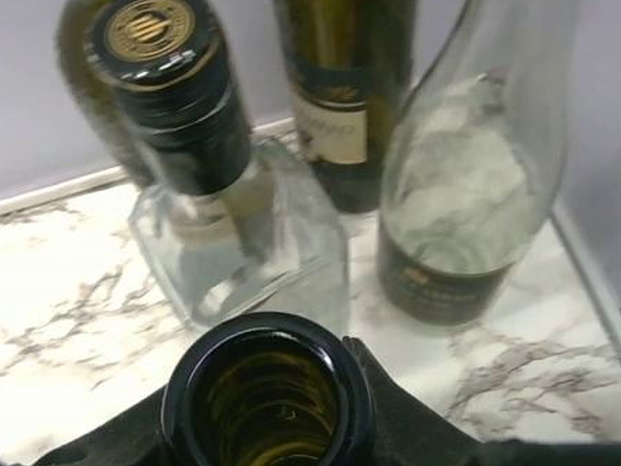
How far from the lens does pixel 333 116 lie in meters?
0.317

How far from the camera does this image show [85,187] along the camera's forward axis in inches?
17.62

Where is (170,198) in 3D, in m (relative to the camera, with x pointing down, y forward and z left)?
(-0.010, 0.167, 0.042)

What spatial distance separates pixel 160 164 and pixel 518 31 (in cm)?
11.8

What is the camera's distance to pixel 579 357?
1.157 feet

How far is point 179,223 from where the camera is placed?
0.175 m

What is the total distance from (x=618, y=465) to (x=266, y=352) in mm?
68

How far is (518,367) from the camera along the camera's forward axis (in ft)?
1.158

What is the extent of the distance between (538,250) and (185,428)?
353mm

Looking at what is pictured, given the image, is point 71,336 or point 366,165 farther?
point 71,336

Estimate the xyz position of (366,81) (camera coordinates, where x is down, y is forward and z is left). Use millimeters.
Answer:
(-79, 295, -29)

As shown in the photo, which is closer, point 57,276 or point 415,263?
point 415,263

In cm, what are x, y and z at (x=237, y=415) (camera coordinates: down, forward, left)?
(3.6, 10.6, 1.4)

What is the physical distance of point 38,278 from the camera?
0.412m

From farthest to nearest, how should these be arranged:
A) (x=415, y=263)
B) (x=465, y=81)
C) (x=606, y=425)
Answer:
(x=606, y=425) > (x=415, y=263) > (x=465, y=81)

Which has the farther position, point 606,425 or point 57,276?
point 57,276

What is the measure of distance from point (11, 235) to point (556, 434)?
1.371 feet

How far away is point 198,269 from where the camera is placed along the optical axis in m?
0.182

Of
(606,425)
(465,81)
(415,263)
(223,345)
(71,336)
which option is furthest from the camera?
(71,336)

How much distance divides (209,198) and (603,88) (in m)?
0.327

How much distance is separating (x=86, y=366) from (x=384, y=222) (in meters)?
0.236

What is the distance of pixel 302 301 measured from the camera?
0.204 meters

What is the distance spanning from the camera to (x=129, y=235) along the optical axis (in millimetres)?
423
